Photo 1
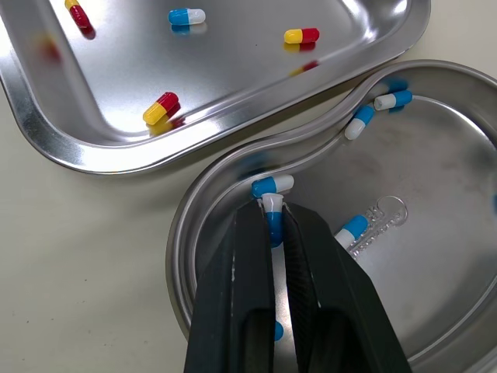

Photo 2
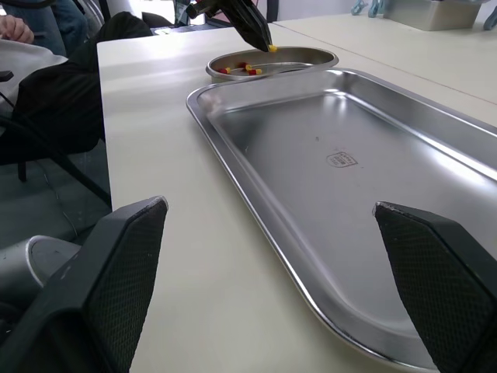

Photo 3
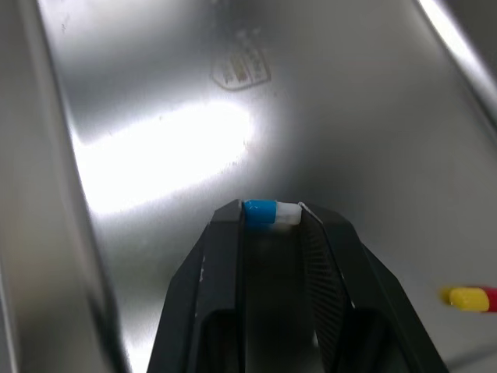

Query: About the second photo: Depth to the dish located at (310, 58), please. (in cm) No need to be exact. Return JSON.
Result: {"result_cm": 44}
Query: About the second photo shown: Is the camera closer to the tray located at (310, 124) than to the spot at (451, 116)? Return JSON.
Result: {"result": false}
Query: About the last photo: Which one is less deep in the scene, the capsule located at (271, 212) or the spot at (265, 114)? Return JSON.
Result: {"result": "capsule located at (271, 212)"}
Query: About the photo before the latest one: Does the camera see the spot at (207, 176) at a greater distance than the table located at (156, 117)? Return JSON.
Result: {"result": false}
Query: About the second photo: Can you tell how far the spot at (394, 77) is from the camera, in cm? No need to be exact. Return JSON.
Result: {"result_cm": 42}
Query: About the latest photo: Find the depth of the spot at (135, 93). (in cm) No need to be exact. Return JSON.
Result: {"result_cm": 12}
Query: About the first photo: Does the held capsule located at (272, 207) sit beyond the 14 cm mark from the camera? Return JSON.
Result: {"result": false}
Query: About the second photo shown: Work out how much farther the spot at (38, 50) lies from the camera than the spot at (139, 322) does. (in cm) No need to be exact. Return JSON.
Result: {"result_cm": 83}
